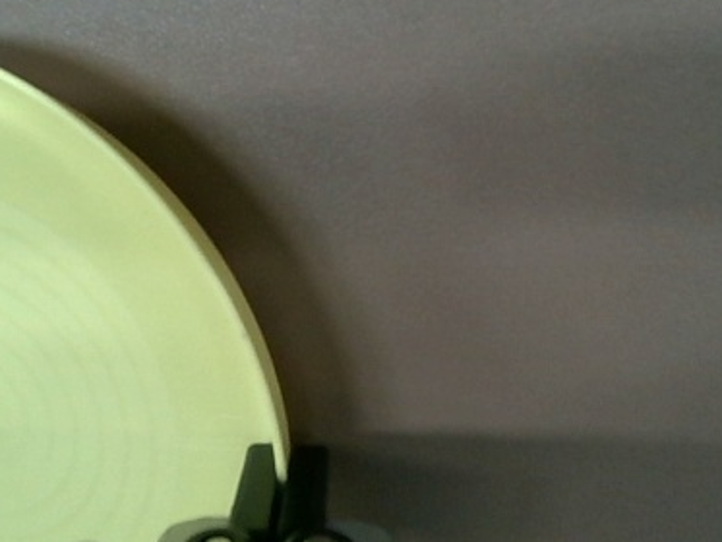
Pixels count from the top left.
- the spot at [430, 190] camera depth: 13.9 centimetres
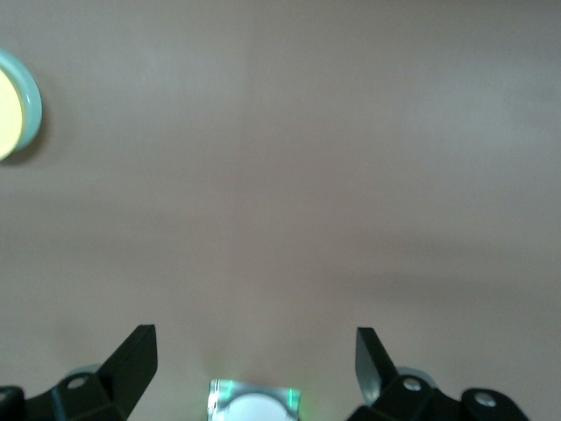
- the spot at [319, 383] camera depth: 70.7 centimetres
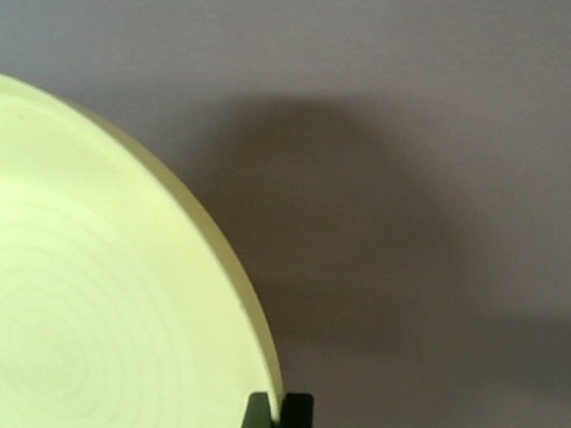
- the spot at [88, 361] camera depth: 19.2 centimetres
